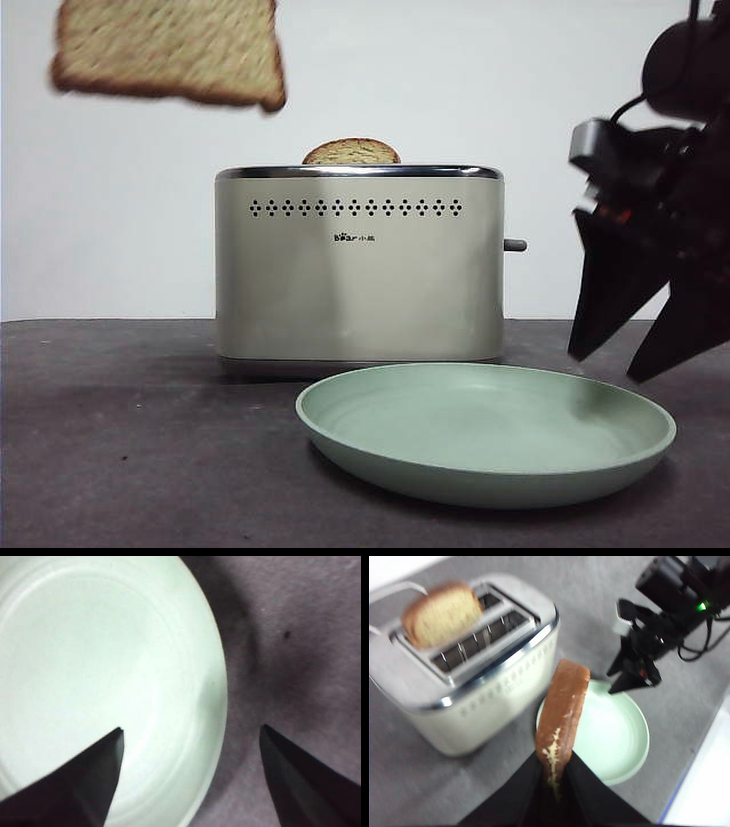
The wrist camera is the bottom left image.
**How distant is the plate @ 97,656 from the gripper fingertips?
(1) 2 inches
(2) 4 inches**
2

